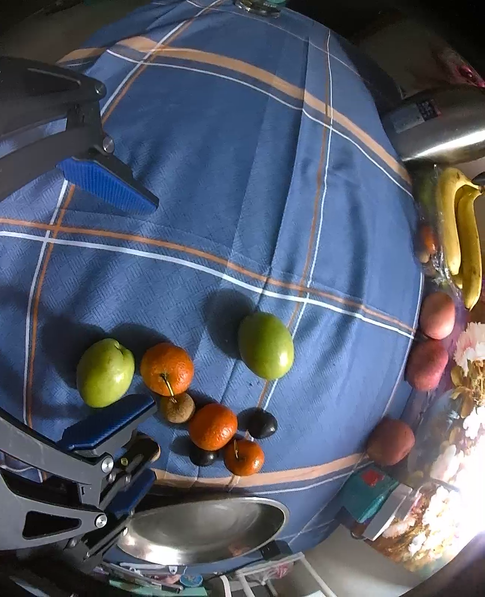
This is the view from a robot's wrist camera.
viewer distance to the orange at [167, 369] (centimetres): 14
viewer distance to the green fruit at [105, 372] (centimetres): 13
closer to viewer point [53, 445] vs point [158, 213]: point [53, 445]
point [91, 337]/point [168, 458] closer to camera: point [91, 337]
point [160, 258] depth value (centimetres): 16
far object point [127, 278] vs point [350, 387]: point [350, 387]
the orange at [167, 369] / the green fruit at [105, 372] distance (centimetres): 4
